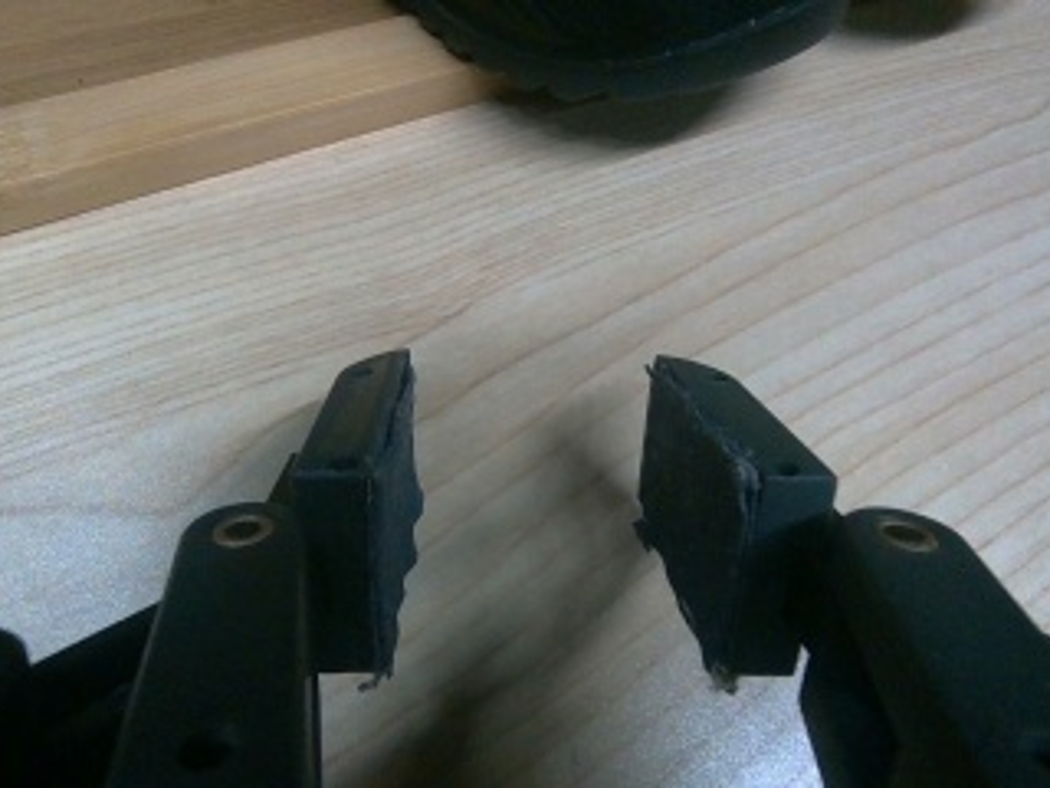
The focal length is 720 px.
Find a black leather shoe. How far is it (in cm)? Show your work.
Pixel: (579, 47)
Edge pixels: (451, 49), (805, 49)
Apparent size = 805 - 451 = 354 px
True size ≈ 6.6 cm
Distance from the camera = focal length * true size / apparent size = 720 * 6.6 / 354 = 13.4 cm
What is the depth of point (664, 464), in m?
0.089
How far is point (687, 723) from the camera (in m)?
0.097
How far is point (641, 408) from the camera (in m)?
0.121
